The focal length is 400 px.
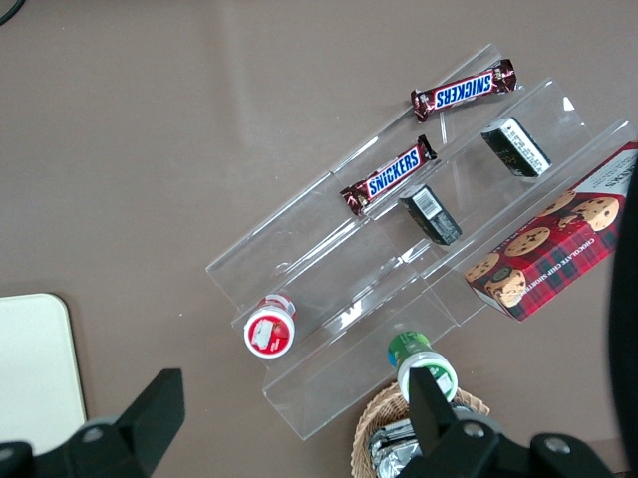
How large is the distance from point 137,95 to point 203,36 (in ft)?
0.41

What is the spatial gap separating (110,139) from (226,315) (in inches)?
12.00

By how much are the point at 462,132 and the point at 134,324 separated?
56.1 centimetres

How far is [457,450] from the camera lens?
93mm

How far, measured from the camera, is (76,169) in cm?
57.4

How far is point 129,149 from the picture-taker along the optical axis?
0.57m

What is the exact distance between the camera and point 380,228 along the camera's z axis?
0.59 metres

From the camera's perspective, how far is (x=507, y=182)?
22.97 inches

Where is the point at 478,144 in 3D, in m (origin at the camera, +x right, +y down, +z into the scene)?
(0.224, -0.133, 0.578)

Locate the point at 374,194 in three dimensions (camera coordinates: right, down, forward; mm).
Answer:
(63, -53, 508)

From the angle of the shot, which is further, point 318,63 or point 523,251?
point 318,63

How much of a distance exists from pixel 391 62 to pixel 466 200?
0.23 m

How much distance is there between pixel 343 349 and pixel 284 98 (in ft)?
1.18

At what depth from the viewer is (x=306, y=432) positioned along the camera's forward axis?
512 millimetres

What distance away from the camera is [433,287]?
462 millimetres

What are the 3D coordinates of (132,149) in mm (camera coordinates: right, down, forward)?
(-278, -124, 573)

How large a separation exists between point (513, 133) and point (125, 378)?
0.63m

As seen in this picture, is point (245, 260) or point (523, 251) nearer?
point (523, 251)

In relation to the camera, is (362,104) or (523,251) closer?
(523,251)

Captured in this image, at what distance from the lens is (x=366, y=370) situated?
0.52m

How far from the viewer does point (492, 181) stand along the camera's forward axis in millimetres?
586
